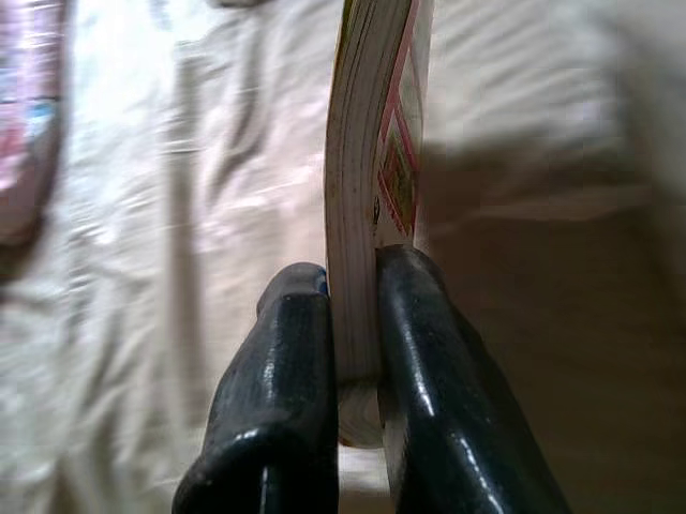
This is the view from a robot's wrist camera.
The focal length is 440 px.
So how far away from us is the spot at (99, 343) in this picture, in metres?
about 0.43 m
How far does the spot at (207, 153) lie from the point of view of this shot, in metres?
about 0.41 m
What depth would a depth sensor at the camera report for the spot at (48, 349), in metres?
about 0.50 m
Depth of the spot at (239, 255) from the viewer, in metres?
about 0.35 m
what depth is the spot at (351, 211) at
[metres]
about 0.08 m
